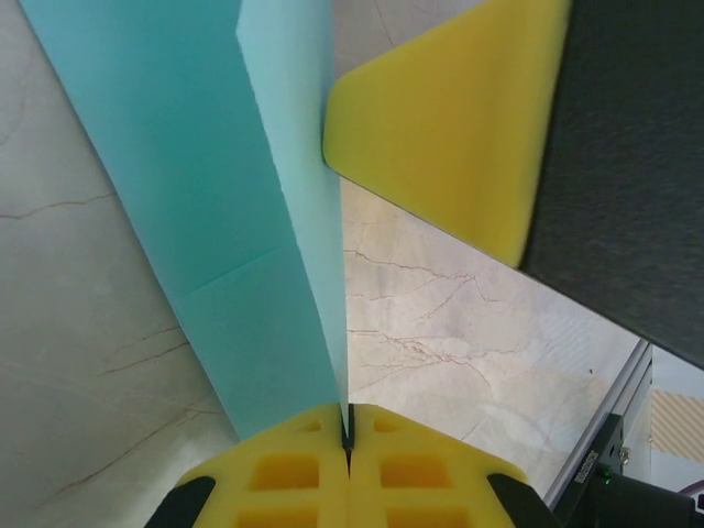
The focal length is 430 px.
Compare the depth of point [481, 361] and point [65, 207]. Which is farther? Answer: Point [481, 361]
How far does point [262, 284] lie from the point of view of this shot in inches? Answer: ~3.4 inches
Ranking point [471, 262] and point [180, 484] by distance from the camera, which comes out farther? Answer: Point [471, 262]
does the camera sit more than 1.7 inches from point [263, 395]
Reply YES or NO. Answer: YES
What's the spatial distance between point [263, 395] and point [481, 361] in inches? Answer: ~5.1 inches
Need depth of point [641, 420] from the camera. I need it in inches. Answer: ~20.0 inches
